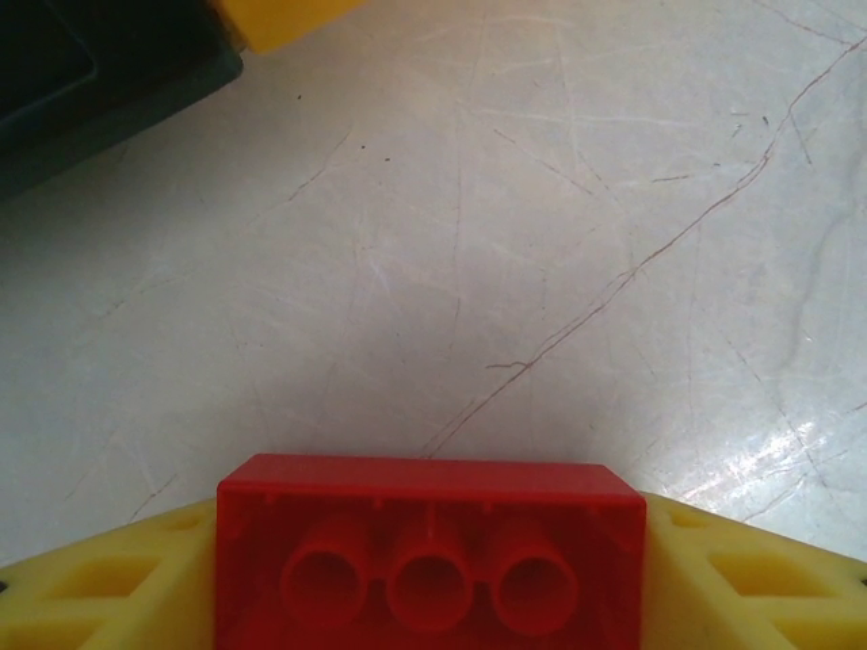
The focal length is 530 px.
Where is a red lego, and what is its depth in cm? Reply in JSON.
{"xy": [386, 554], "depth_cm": 7.8}
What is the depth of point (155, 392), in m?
0.100
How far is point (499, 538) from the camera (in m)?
0.076
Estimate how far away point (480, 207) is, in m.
0.100
